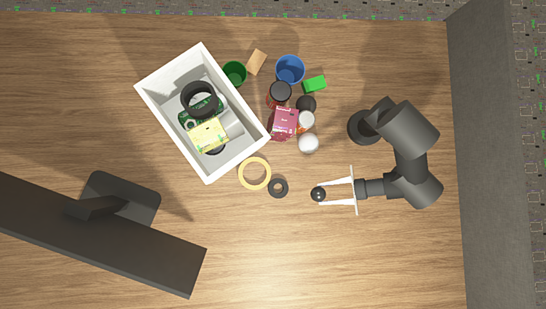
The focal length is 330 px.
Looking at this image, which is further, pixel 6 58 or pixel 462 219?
pixel 462 219

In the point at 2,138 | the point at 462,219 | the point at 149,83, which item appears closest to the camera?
the point at 149,83

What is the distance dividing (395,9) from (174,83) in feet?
5.090

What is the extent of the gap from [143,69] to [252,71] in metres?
0.337

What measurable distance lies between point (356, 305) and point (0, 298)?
1.051 meters

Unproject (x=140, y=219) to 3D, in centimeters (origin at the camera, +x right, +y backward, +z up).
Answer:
(-39.8, -98.3, -19.4)

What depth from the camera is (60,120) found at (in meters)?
0.984

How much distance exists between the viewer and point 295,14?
6.059ft

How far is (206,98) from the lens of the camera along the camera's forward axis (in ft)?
3.126

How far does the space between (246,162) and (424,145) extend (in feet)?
1.725

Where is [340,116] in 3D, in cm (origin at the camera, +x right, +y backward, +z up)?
(22.4, -109.2, 12.5)

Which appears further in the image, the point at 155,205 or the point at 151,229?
the point at 155,205

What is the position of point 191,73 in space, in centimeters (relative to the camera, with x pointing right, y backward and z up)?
(-23.4, -94.3, 23.4)

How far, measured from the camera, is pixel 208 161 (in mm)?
1026

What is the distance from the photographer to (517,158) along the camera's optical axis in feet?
2.920

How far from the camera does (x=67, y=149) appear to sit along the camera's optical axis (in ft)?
3.219

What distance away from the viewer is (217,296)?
1004 mm

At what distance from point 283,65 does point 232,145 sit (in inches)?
11.94

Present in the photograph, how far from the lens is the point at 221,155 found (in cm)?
103.2

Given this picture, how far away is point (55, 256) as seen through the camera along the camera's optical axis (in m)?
0.956

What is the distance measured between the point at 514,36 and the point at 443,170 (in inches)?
58.20

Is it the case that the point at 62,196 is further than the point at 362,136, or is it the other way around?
the point at 362,136

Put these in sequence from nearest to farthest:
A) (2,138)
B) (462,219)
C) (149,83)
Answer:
(149,83)
(2,138)
(462,219)
